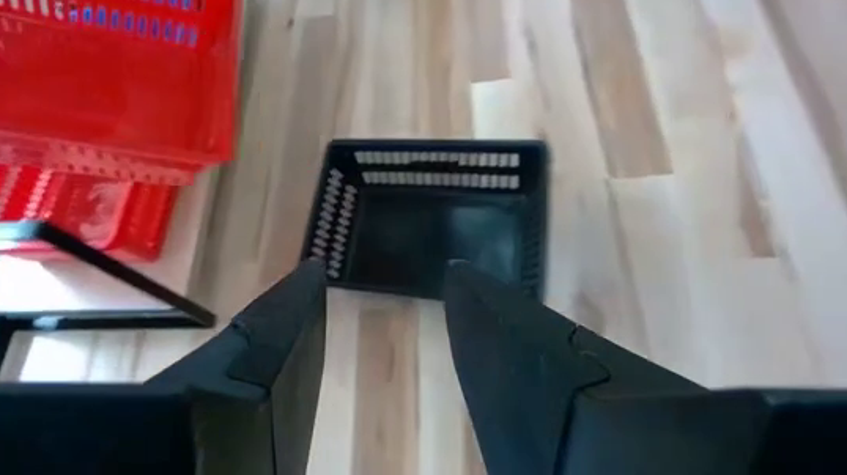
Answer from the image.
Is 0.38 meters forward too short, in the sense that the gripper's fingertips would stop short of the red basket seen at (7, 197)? Nope.
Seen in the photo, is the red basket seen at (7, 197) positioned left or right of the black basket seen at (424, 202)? Left.
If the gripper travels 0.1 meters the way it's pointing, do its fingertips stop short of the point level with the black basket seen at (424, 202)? Yep.
